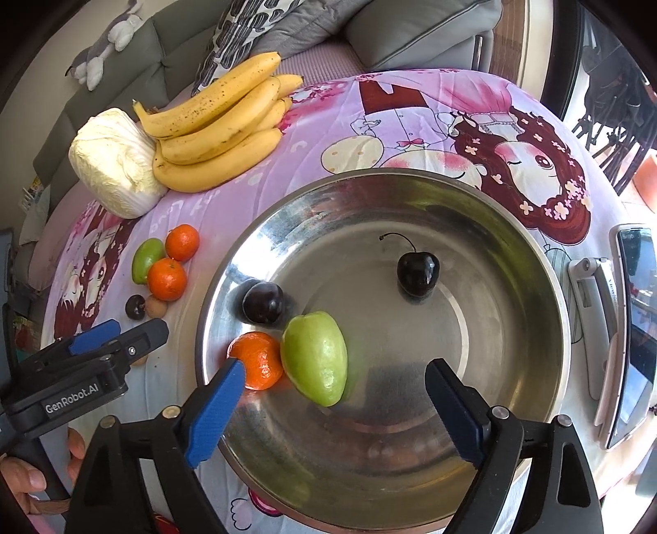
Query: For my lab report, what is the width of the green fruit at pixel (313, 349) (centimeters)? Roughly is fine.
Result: 4
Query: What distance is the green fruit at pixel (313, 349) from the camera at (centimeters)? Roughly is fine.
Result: 13
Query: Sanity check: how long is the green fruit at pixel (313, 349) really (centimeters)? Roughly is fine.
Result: 5
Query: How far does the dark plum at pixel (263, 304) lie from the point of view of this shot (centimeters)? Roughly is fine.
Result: 16
